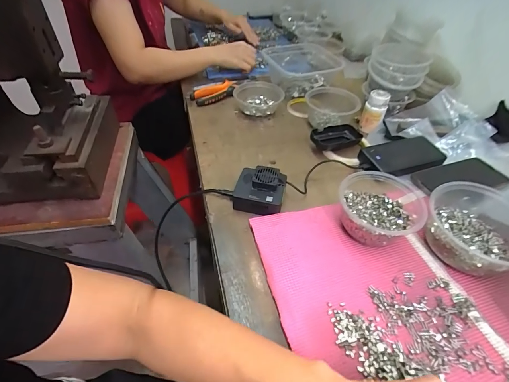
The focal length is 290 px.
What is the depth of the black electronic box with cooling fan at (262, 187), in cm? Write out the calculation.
Edge pixels: (232, 191), (284, 191)
Real span ≈ 8.5 cm
Span in the image = 284 − 232 = 52 px
Depth = focal length × real span / span in the image = 290 × 8.5 / 52 = 47.4 cm
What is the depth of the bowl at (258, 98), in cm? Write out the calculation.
Edge pixels: (233, 97), (284, 97)
Real span ≈ 12.1 cm
Span in the image = 284 − 233 = 51 px
Depth = focal length × real span / span in the image = 290 × 12.1 / 51 = 68.8 cm
